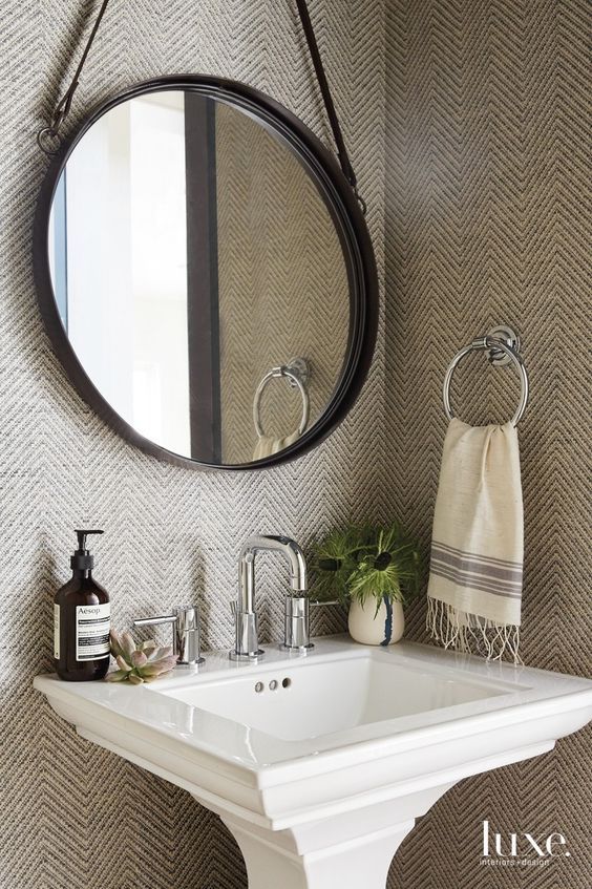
Based on the photo, the length of the chrome hardware at (290, 605) is estimated at 0.2 m.
Based on the photo, the length of the black soap dispenser is estimated at 0.2 m.
Based on the photo, the length of the beige striped towel is estimated at 0.3 m.
The width across the dark metal mirror frame works out to 0.6 m.
Edge to edge, the white ceramic vase spans 0.1 m.
Between the chrome hardware at (290, 605) and the chrome towel ring at (495, 358), the distance is 0.5 m.
Going straight from the dark metal mirror frame at (342, 223) to the white ceramic vase at (376, 621) covers 0.7 m.
